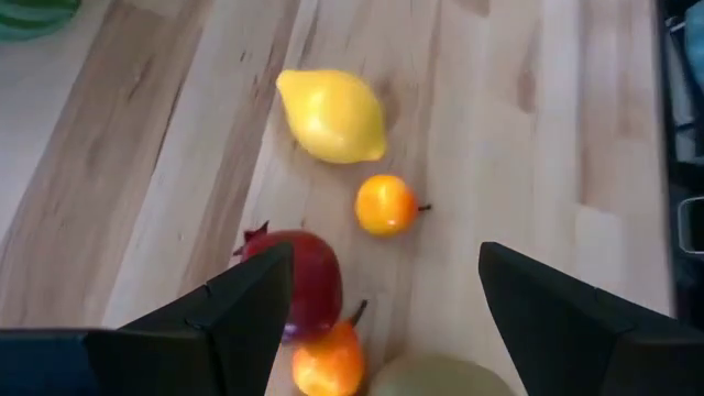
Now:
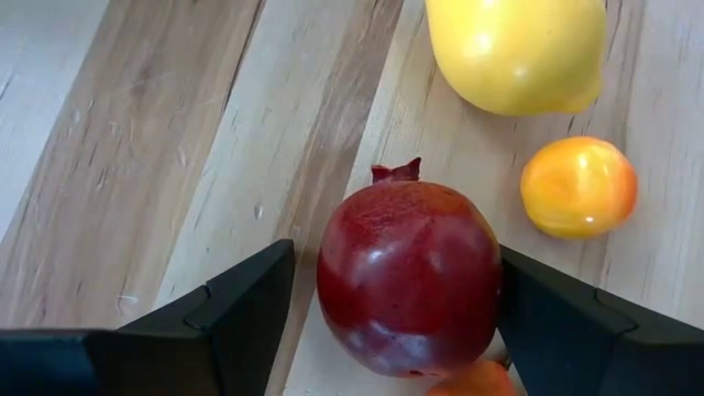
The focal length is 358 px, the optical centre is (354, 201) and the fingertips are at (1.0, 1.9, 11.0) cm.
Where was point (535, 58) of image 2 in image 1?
[346, 133]
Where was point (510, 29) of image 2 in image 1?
[332, 115]
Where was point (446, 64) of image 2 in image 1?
[299, 135]
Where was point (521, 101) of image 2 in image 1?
[344, 156]
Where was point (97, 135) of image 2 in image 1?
[59, 194]
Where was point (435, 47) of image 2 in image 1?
[291, 125]
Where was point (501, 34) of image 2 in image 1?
[327, 118]
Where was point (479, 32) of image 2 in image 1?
[313, 117]
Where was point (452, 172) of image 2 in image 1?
[312, 201]
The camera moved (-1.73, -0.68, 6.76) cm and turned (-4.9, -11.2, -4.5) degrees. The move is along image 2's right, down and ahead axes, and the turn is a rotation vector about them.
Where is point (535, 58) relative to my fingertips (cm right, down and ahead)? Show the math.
Same point in image 1: (346, 133)
Lens distortion: small
Without the rotation = (346, 133) rotated by (4.9, 11.2, 4.5) degrees = (424, 102)
Parallax in x = 424 - 535 = -111 px
Pixels from centre = 424 - 354 = 70 px
Depth = (focal length * move right - pixels from centre * move ahead) / parallax = (358 * (-1.73) - 70 * 6.76) / (-111) = (-619.34 - 473.2) / (-111) = -1092.54 / (-111) = 9.8 cm
Right of the camera = (x - centre x) * depth / focal length = (535 - 354) * 9.8 / 358 = 5.0 cm
Down from the camera = (y - centre y) * depth / focal length = (58 - 201) * 9.8 / 358 = -3.9 cm
Offset = (right, down, depth) - fingertips = (5.0, -3.9, 9.8) - (1.0, 1.9, 11.0) = (4.0, -5.8, -1.2) cm
Between the fingers? no
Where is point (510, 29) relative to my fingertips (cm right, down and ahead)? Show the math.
Same point in image 1: (332, 115)
Lens distortion: small
Without the rotation = (332, 115) rotated by (4.9, 11.2, 4.5) degrees = (411, 82)
Parallax in x = 411 - 510 = -99 px
Pixels from centre = 411 - 354 = 57 px
Depth = (focal length * move right - pixels from centre * move ahead) / parallax = (358 * (-1.73) - 57 * 6.76) / (-99) = (-619.34 - 385.32) / (-99) = -1004.66 / (-99) = 10.1 cm
Right of the camera = (x - centre x) * depth / focal length = (510 - 354) * 10.1 / 358 = 4.4 cm
Down from the camera = (y - centre y) * depth / focal length = (29 - 201) * 10.1 / 358 = -4.9 cm
Offset = (right, down, depth) - fingertips = (4.4, -4.9, 10.1) - (1.0, 1.9, 11.0) = (3.4, -6.8, -0.9) cm
Between the fingers? no
